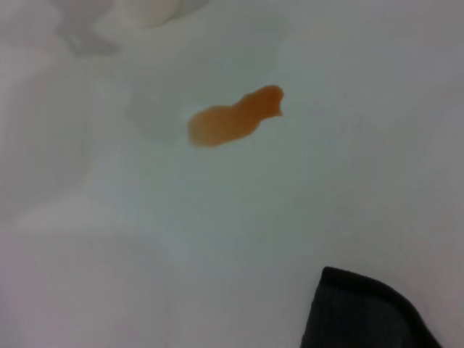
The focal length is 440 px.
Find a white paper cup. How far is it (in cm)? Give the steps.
Position in the image: (142, 14)
Endpoints: (121, 13), (173, 13)
Span in pixels = 173 − 121 = 52 px
Real span ≈ 4.5 cm
Depth = focal length × real span ÷ span in pixels = 440 × 4.5 ÷ 52 = 38.1 cm
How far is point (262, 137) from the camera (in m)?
0.294
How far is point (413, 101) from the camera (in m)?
0.287
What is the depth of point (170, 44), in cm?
36.2
